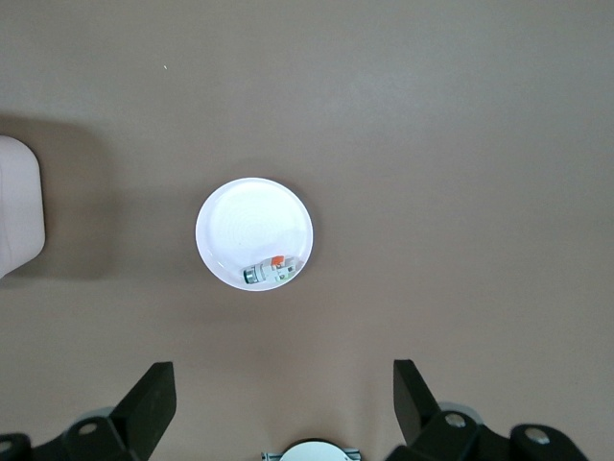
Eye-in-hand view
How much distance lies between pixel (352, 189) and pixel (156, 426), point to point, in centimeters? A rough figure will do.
49 centimeters.
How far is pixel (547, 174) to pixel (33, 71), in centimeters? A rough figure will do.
79 centimeters.
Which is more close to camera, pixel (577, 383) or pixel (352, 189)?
Pixel (352, 189).
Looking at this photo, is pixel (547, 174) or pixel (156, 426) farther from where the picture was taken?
Pixel (547, 174).
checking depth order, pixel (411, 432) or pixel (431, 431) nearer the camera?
Pixel (431, 431).
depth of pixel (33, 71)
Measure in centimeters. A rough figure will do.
54 centimeters.
